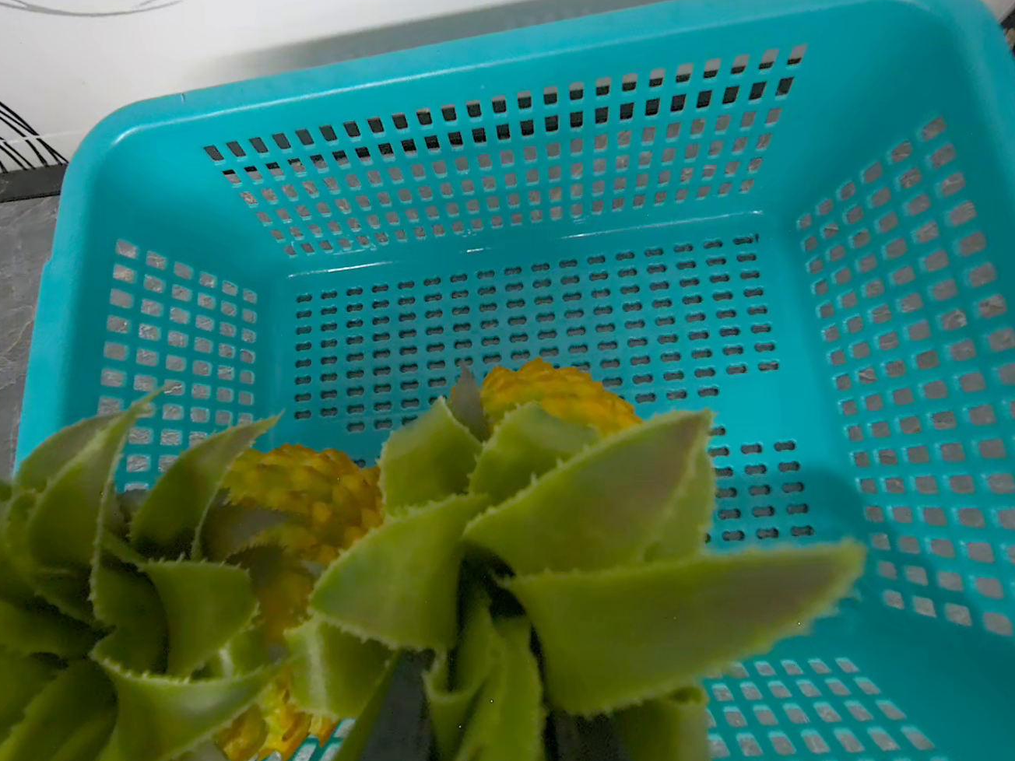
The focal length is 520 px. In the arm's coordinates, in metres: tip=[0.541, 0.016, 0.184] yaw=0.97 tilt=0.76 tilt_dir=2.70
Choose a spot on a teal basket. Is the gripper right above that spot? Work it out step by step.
Teal basket: at (741, 201)
Where the gripper would land: (493, 637)
Gap right in the picture ≈ 0.104 m
Gap up in the picture ≈ 0.162 m
Picture right, in the arm's axes = (cos(yaw), sin(yaw)) = (cos(0.97), sin(0.97)) = (0.565, 0.825)
Picture up, in the arm's axes = (-sin(yaw), cos(yaw)) = (-0.825, 0.565)
Move = gap right · picture right + gap up · picture up = 0.104 · (0.565, 0.825) + 0.162 · (-0.825, 0.565) = (-0.075, 0.177) m
Target = tip + move = (0.541, 0.016) + (-0.075, 0.177) = (0.466, 0.193) m
Distance to move = √((-0.075)² + 0.177²) = 0.192 m
Lined up (within 0.02 m)? 0.192 ≥ 0.02, so no
